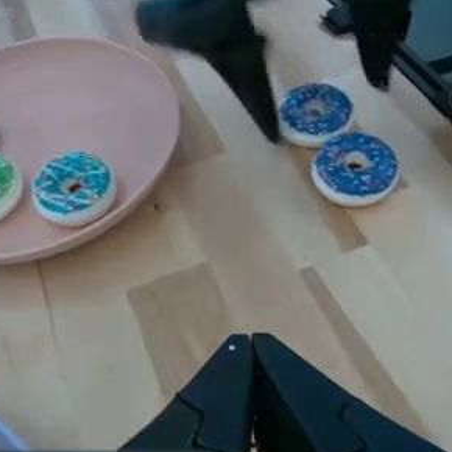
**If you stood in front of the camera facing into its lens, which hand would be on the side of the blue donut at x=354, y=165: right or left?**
left

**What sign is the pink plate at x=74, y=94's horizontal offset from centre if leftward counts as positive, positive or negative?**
positive

